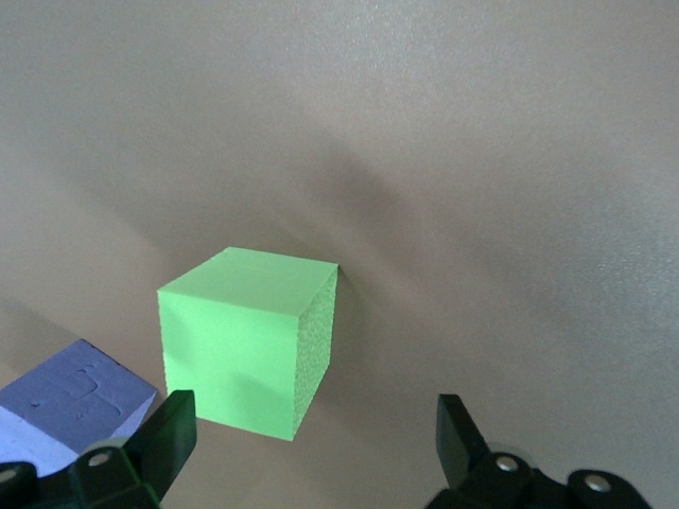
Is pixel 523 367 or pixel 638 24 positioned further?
pixel 523 367

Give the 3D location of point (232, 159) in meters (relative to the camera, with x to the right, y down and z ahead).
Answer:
(-0.054, -0.049, 0.202)

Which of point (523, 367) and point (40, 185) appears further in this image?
point (40, 185)

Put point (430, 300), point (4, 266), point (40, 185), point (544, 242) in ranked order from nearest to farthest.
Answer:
point (544, 242) < point (430, 300) < point (40, 185) < point (4, 266)

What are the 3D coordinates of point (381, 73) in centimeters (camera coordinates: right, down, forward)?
(1.6, -7.9, 17.4)

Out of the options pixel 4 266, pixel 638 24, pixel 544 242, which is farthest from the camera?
pixel 4 266

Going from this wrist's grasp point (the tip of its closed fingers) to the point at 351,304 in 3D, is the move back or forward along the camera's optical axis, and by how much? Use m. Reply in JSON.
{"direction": "forward", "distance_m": 0.050}

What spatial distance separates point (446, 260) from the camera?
19.6cm

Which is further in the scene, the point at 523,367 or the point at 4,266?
the point at 4,266

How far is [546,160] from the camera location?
17.1 centimetres

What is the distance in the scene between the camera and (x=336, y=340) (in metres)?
0.22

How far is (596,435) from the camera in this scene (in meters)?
0.21

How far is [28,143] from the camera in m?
0.23

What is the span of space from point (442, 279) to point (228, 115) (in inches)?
5.09

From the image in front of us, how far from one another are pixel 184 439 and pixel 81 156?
0.17 m

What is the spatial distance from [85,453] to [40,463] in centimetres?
16.3

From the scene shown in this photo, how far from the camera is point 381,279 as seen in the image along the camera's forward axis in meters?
0.21

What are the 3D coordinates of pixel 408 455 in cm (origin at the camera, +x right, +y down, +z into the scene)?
(3.9, 11.4, 23.8)

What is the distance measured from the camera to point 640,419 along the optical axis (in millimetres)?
200

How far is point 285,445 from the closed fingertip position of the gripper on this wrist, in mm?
111

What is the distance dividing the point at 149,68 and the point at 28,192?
0.11 metres

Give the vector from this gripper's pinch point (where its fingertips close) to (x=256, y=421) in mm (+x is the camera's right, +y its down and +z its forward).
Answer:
(-27, 7, 11)

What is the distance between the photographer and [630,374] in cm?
19.3

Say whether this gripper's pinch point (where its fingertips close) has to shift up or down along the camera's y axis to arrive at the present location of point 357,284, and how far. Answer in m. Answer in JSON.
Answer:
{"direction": "up", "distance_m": 0.049}

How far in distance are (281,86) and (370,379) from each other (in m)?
0.16

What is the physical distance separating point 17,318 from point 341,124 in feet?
0.84

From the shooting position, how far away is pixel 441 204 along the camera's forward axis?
0.19 meters
